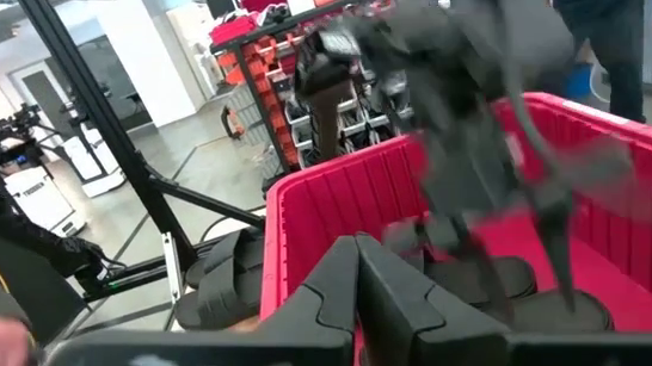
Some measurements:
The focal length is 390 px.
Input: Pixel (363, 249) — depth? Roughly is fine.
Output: Around 0.1 m.
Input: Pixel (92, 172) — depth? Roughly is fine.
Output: Around 4.7 m.
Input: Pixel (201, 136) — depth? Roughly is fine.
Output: Around 5.4 m.
